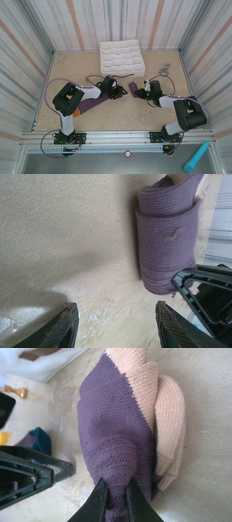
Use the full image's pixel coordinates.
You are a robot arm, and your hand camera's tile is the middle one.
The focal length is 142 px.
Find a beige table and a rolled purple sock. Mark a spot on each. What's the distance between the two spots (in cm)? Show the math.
Beige table: pixel (65, 228), depth ≈ 8.4 cm
Rolled purple sock: pixel (166, 243), depth ≈ 11.6 cm
Gap in the image plane ≈ 7.3 cm
Depth gap = 11.6 - 8.4 = 3.2 cm
Straight-line distance = √(gap in the image plane² + depth gap²) = √(7.3² + 3.2²) = 8.0 cm
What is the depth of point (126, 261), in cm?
13.9
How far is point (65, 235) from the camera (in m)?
0.085
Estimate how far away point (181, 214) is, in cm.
10.3
